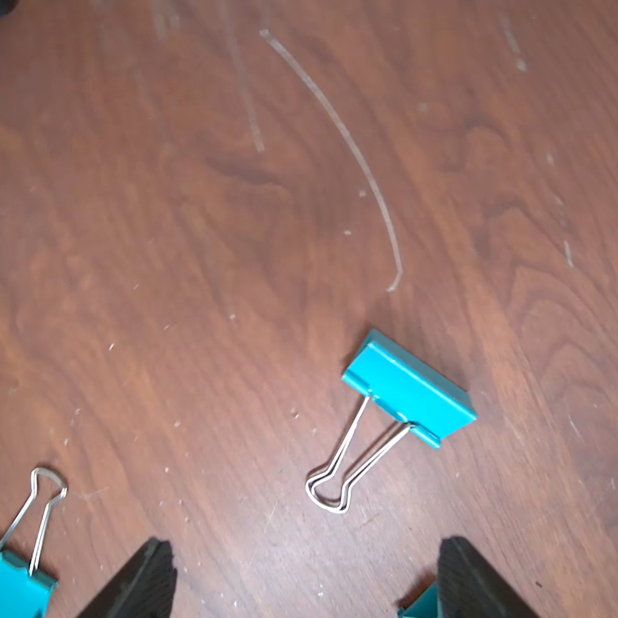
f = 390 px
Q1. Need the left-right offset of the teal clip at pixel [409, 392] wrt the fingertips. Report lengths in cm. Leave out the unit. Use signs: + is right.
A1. 4.0

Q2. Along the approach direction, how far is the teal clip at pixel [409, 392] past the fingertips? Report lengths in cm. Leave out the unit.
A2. 7.4

